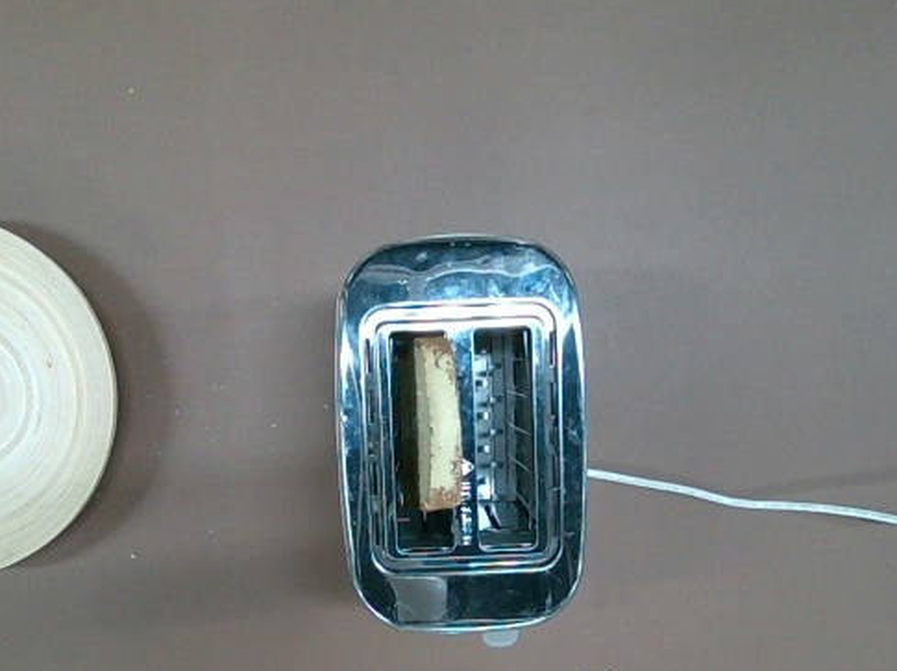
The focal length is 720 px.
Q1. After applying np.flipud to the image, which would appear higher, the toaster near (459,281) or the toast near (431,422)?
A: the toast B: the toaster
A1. A: the toast

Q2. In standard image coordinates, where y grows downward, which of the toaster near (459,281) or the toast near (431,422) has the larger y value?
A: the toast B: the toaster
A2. A: the toast

